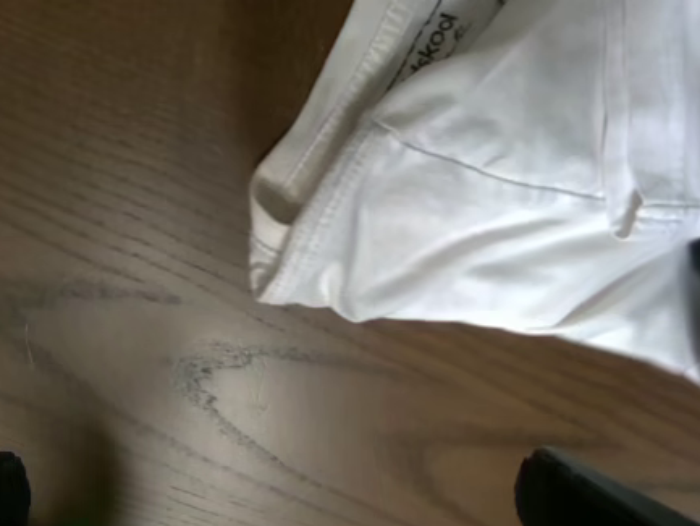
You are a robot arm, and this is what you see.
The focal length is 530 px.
Input: Left/right offset of the creased T-shirt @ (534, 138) with respect to the end effector? In centimetres, please. Return JSON. Count left as positive.
Output: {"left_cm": -9.4}
Input: wrist camera vertical offset from the tool axis to the creased T-shirt
In centimetres, please. Return JSON. Count up as positive.
Output: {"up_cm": 3.9}
Input: Work out how far the creased T-shirt is from the camera's viewpoint. In centimetres, please. Return JSON.
Output: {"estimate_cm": 18.7}
